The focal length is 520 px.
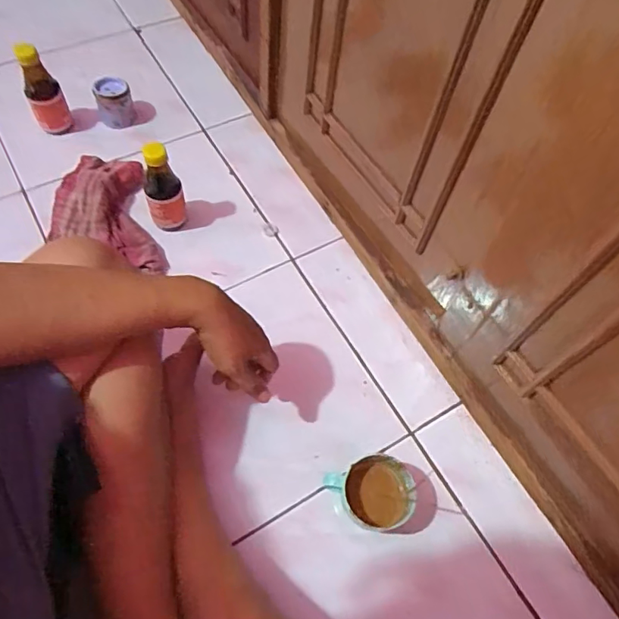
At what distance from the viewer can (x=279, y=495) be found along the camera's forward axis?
615 mm

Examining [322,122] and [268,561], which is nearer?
[268,561]

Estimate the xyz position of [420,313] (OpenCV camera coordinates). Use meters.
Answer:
(0.152, 0.005, 0.710)

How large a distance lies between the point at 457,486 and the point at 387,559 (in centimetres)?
12.4

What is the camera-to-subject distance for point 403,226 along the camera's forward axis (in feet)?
2.22

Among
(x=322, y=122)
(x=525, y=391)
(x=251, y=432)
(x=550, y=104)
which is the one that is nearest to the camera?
(x=550, y=104)

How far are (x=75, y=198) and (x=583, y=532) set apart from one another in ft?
2.69

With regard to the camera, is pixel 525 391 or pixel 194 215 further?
pixel 194 215

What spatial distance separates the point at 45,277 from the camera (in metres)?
0.45

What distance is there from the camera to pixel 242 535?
1.936 feet

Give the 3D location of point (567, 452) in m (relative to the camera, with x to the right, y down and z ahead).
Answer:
(0.276, 0.153, 0.556)

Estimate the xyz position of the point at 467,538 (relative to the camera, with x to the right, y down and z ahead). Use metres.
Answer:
(0.187, 0.270, 0.612)

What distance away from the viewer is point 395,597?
56.9 cm

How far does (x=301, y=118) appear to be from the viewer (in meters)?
0.90

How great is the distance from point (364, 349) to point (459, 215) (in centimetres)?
23.5

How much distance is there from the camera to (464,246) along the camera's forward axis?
61.0 cm

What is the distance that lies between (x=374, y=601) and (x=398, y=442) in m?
0.18

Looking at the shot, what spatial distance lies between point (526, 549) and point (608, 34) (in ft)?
1.77

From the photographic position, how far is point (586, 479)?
549 mm

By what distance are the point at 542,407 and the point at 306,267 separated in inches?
14.83

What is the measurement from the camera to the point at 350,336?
738mm

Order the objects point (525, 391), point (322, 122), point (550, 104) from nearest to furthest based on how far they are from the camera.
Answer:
point (550, 104) → point (525, 391) → point (322, 122)

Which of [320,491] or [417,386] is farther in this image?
[417,386]
